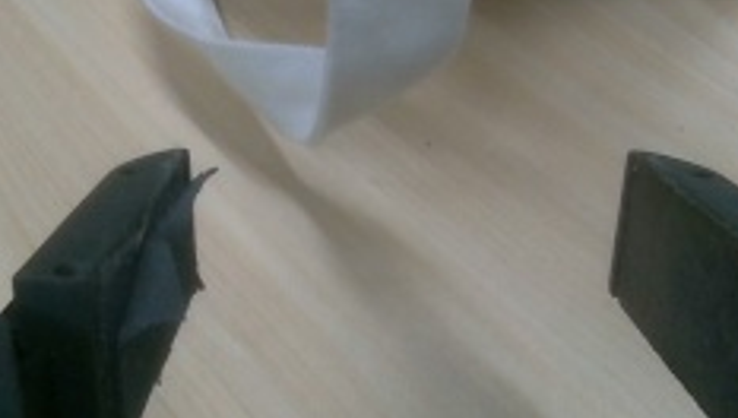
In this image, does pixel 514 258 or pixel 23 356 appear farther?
pixel 514 258

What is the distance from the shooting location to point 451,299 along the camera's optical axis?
156 mm

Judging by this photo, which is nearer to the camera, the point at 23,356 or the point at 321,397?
the point at 23,356

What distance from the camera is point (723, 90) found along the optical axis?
18.0 cm

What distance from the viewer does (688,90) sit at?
0.180m

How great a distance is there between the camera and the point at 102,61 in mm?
192

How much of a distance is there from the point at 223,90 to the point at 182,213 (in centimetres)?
10.9

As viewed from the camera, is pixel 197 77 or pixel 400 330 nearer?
pixel 400 330

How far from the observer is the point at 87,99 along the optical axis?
18.6 cm

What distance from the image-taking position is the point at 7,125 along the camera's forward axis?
183 millimetres

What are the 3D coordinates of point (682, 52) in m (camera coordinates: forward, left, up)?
(0.186, -0.085, 0.043)

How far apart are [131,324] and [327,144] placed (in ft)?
0.366

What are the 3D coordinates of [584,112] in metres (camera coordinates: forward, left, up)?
(0.178, -0.055, 0.025)

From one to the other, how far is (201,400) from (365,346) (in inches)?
1.43

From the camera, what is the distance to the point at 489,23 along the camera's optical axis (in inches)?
7.62

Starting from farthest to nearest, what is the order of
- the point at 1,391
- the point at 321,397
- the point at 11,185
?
1. the point at 11,185
2. the point at 321,397
3. the point at 1,391

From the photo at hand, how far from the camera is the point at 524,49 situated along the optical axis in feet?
0.618

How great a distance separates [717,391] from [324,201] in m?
0.104

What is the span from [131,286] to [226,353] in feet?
0.282

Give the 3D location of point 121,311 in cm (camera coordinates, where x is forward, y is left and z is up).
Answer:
(6.8, 2.4, -1.0)

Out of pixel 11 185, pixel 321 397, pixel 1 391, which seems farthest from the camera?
pixel 11 185

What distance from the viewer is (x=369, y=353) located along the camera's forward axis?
15.1cm

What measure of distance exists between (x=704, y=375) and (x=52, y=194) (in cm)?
15.1
